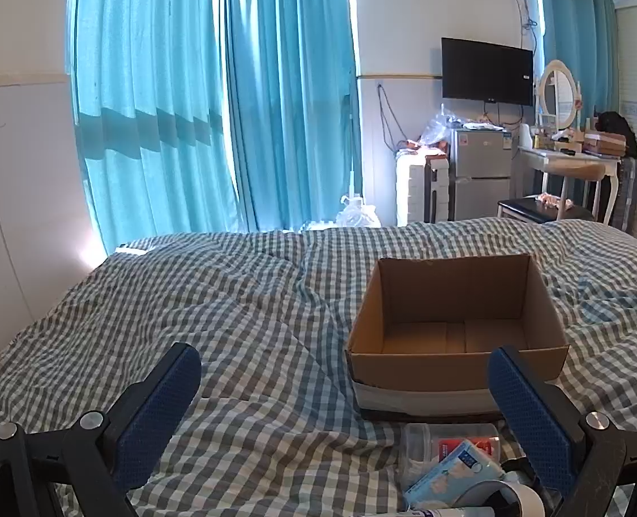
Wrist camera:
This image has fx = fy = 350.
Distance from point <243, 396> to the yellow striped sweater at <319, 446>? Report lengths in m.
can't see any yellow striped sweater
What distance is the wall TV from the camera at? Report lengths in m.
1.95
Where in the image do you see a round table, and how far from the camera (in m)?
not in this picture
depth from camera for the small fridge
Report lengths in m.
1.95
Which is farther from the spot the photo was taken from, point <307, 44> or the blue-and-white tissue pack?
point <307, 44>
